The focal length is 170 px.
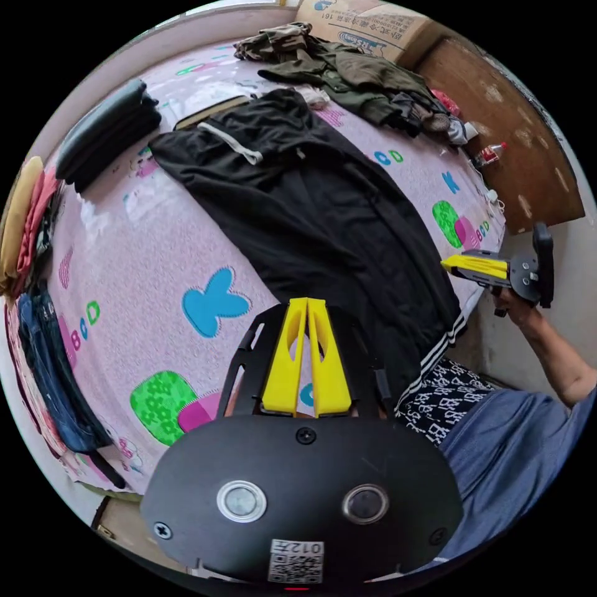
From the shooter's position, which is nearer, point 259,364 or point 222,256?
point 259,364

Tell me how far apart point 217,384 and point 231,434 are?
21.9 centimetres

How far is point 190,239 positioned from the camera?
223 mm

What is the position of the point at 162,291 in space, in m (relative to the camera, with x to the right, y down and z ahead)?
(-0.209, -0.017, 0.213)

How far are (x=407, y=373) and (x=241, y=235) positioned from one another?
33.5cm

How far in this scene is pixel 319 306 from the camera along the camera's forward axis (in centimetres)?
11.8

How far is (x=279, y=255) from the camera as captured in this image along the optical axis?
237 mm

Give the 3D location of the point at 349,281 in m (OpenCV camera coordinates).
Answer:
(0.070, -0.032, 0.249)

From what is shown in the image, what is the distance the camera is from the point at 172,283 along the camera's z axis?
217 millimetres

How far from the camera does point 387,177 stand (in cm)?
27.0

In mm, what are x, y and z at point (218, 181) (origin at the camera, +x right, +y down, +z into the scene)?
(-126, -184, 210)

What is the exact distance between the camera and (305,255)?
0.796 ft

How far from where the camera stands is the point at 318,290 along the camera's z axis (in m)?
0.245

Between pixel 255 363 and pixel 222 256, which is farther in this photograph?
pixel 222 256

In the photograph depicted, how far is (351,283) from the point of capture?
0.814 feet

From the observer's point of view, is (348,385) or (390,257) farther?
(390,257)

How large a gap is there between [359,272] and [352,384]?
0.690ft

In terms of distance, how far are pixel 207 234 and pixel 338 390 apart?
0.865 ft

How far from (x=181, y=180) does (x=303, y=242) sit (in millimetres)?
242

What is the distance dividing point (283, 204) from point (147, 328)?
0.912 ft

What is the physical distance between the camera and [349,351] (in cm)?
8.4

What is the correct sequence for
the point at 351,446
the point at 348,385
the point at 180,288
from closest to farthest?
1. the point at 351,446
2. the point at 348,385
3. the point at 180,288

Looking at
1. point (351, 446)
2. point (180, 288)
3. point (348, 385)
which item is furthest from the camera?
point (180, 288)
